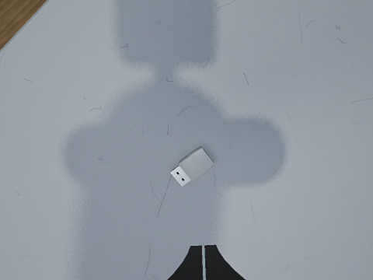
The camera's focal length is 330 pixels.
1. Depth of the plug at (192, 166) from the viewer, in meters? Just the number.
0.242
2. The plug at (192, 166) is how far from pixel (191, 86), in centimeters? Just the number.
5.9
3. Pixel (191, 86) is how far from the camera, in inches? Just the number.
9.4
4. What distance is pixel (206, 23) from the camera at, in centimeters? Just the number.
22.9
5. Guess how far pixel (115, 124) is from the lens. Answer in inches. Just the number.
9.6
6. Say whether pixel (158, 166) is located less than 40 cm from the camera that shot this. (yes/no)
Yes
